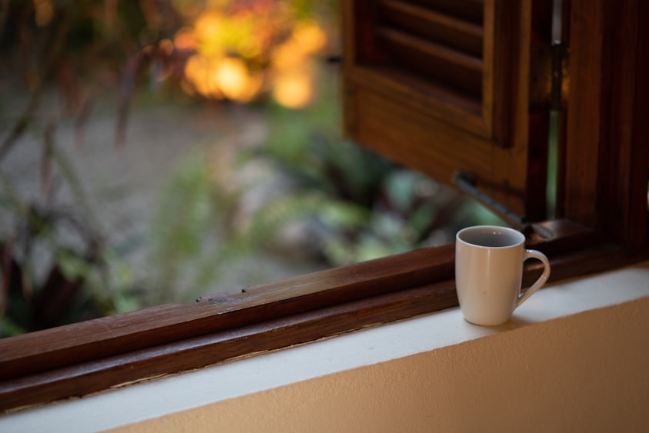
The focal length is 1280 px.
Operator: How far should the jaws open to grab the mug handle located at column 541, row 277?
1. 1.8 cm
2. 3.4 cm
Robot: 2. 3.4 cm
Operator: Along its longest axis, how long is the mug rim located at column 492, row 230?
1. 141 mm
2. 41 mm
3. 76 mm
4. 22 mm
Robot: 3. 76 mm
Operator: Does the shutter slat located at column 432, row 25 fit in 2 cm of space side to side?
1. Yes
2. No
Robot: 2. No
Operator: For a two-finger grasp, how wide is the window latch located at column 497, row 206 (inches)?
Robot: 0.6 in.
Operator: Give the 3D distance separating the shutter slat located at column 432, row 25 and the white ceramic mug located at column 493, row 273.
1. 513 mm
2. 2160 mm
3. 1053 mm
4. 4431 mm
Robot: 1. 513 mm
